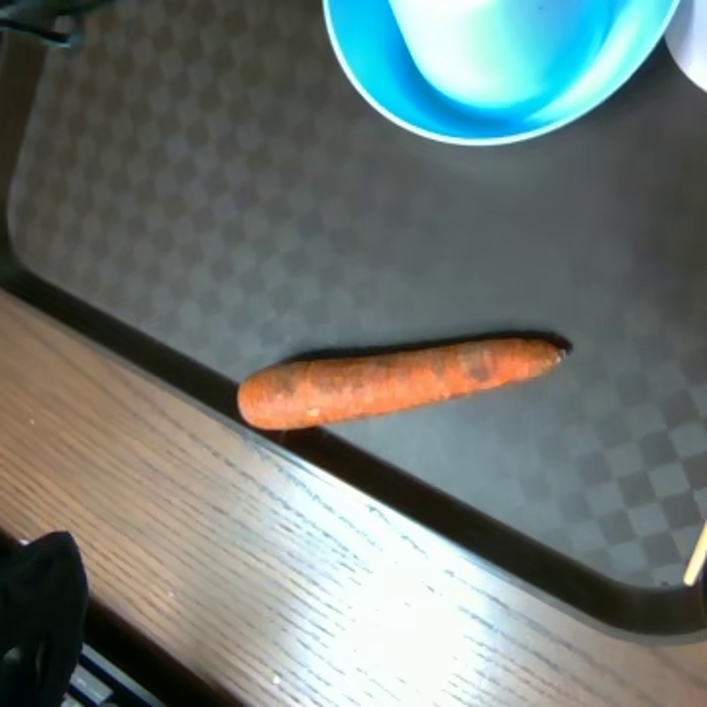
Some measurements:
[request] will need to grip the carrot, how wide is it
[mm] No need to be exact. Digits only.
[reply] 22
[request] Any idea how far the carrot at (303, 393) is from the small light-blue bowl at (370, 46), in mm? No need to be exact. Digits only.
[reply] 133
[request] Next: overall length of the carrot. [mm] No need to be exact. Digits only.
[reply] 133
